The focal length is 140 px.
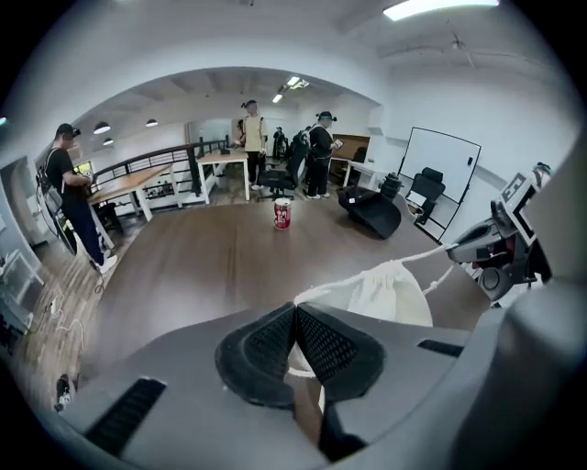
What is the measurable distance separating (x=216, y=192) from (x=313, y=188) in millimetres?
1901

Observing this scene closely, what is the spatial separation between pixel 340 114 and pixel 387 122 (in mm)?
1791

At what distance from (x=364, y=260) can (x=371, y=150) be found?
344.4cm

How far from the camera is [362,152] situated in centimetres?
297.9

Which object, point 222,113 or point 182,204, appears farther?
point 222,113

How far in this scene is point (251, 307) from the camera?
23.0 cm

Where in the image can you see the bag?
(390,292)

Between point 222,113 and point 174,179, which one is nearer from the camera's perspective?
point 174,179

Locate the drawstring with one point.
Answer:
[426, 254]

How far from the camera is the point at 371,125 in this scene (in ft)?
7.54

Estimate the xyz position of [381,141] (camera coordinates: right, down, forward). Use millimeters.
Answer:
(1896, -2017, 2382)

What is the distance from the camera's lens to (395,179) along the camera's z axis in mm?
534

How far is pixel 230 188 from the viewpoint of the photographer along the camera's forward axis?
268.4 cm

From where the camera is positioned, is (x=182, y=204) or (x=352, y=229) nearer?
(x=352, y=229)

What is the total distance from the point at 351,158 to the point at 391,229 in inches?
149.63

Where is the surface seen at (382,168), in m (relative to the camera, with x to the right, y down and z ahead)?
(1.908, -1.416, 2.503)

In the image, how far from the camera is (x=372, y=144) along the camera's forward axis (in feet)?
8.48

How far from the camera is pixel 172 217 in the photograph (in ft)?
1.45

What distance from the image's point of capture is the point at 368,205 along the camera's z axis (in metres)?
0.54
